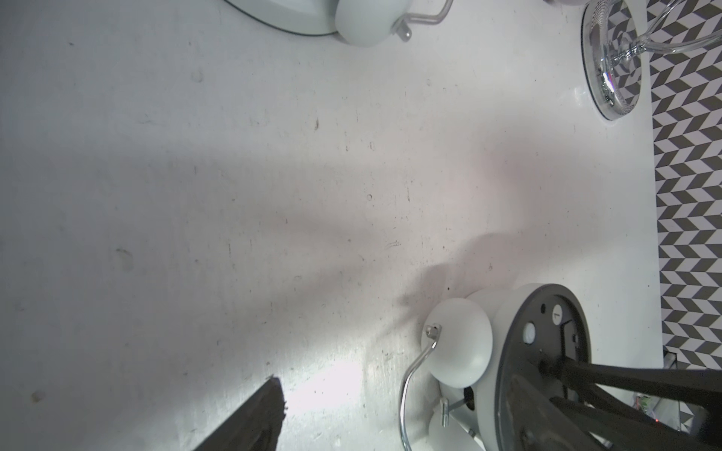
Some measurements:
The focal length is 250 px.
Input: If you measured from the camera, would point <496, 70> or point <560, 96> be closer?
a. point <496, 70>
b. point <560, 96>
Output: a.
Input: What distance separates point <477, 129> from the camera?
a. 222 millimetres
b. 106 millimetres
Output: a.
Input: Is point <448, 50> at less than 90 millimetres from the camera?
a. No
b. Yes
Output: a.
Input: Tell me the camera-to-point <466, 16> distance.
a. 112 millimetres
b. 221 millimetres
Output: b.
